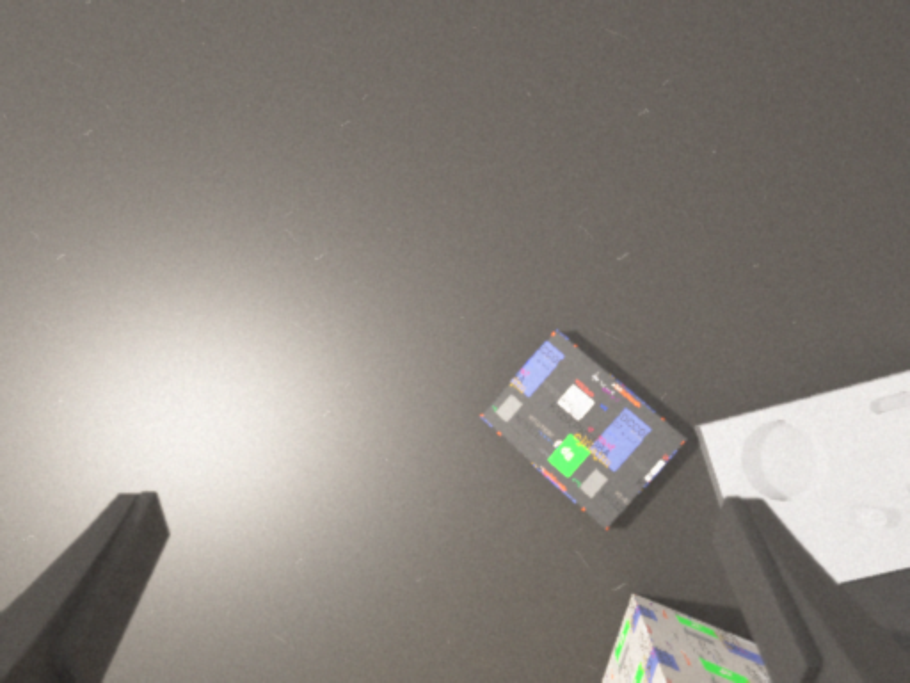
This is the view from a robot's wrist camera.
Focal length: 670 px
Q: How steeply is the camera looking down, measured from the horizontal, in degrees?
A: 78°
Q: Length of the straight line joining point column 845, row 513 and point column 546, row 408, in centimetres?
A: 14 cm
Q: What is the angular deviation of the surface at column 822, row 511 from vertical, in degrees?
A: 90°
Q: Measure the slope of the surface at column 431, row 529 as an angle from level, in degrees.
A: 0°
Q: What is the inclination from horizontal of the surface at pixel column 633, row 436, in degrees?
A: 0°
